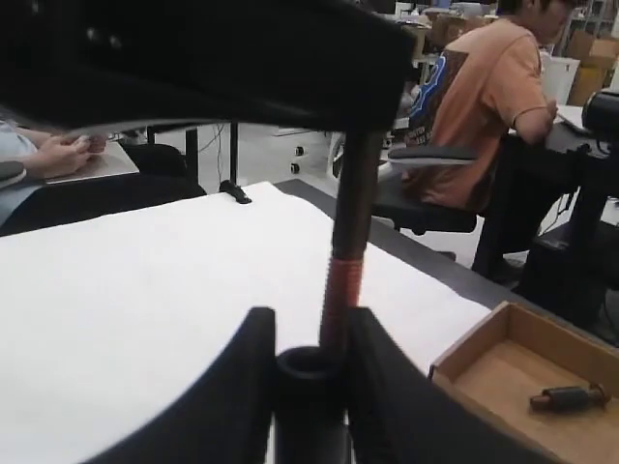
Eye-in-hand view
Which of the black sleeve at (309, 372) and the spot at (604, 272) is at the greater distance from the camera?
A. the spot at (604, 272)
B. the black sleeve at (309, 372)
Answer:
A
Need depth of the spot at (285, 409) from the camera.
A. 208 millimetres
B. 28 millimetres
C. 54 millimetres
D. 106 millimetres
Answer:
D
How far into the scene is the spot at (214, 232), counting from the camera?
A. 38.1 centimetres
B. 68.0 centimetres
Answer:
B
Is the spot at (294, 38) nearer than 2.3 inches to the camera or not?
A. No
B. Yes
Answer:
A
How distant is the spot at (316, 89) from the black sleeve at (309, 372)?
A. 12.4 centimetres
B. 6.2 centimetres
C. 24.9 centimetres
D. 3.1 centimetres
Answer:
B
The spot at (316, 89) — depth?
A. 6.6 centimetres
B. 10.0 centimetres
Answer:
B
